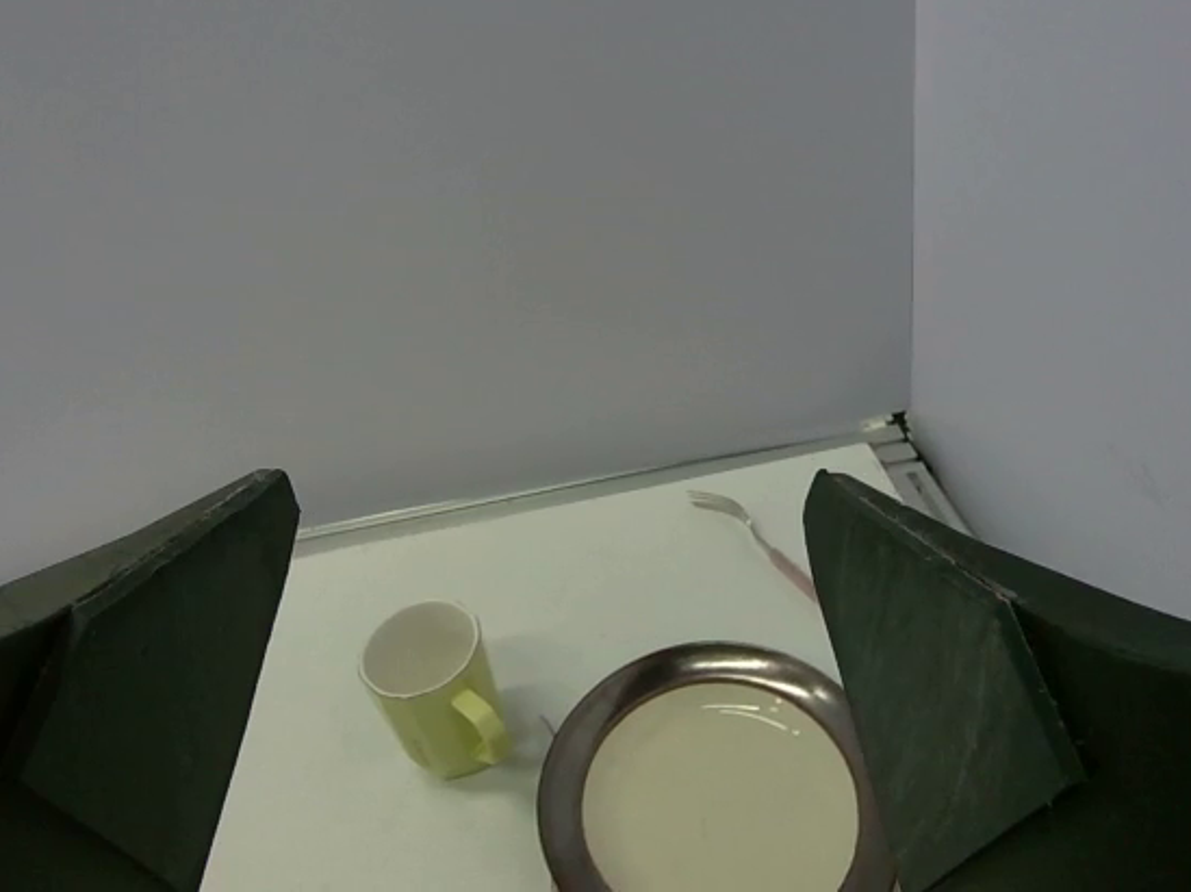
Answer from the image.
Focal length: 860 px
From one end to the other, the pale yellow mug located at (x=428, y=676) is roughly 11.8 centimeters.
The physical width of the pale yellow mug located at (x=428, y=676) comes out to 7.4 centimeters.
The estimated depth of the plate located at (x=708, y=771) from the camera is 56.3 centimeters.
